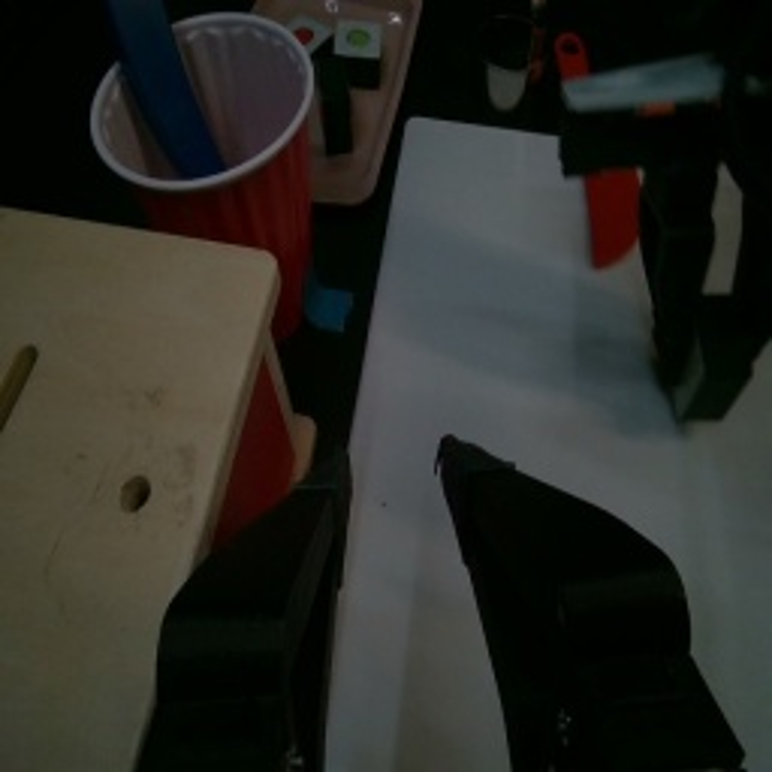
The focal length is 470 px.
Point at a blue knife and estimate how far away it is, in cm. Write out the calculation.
Position in the image: (146, 61)
Opposite edges: (135, 97), (186, 78)
Size in pixels = sqrt((186 - 135)^2 + (97 - 78)^2) = 54 px
Physical size: about 2.4 cm
Distance from the camera = focal length * physical size / size in pixels = 470 * 2.4 / 54 = 20.9 cm
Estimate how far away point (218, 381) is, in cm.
14.4
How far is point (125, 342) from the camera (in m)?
0.149
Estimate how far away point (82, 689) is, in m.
0.111
